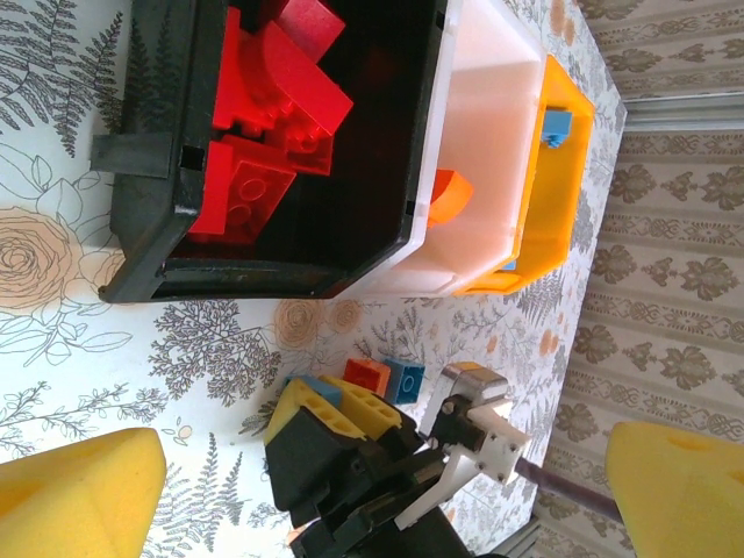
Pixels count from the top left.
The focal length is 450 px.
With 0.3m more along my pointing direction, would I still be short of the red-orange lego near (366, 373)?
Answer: no
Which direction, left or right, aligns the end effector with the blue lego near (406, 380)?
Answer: right
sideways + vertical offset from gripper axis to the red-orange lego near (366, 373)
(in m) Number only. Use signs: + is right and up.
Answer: [-0.009, -0.127]
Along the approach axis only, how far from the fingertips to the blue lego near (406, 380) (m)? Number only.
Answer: 0.220
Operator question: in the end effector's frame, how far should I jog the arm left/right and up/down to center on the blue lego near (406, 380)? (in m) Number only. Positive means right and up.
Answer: [0.021, -0.158]
